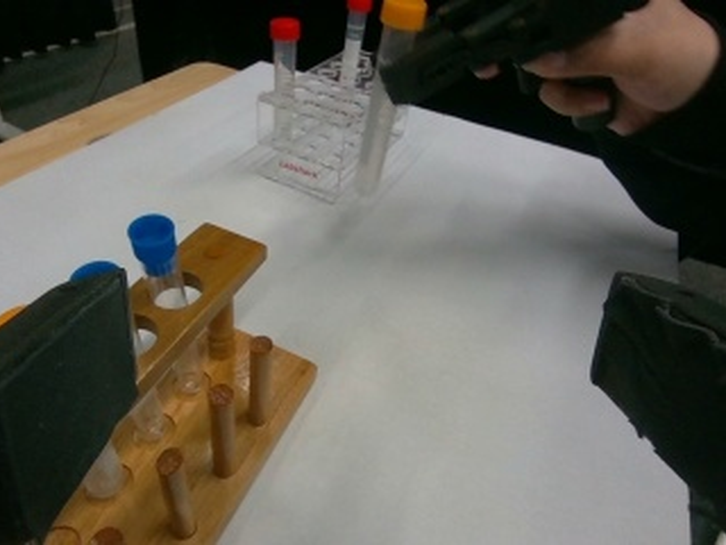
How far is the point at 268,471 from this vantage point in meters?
0.24

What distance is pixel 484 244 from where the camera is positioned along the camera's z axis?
40.1 centimetres

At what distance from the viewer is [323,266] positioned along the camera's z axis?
35.3cm

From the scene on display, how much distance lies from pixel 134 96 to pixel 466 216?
0.41 metres

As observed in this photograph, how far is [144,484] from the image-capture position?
0.674 feet

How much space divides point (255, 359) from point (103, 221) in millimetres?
226

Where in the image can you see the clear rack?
(321,128)

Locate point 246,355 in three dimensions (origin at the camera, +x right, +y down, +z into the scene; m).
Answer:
(-0.065, 0.045, 0.266)

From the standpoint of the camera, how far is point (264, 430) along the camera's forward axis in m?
0.23

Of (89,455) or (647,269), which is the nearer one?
(89,455)

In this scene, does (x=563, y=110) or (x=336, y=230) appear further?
(x=336, y=230)

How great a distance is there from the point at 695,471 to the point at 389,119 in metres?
0.23

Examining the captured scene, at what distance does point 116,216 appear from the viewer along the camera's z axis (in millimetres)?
360

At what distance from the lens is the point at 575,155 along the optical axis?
54.3cm

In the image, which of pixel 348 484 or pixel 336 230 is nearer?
pixel 348 484

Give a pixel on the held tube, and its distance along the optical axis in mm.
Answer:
[377,107], 270 mm

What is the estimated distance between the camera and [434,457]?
0.26 m

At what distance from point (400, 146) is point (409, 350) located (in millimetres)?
268

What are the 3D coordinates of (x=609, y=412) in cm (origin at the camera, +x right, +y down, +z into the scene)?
(14.0, 8.0, 29.6)
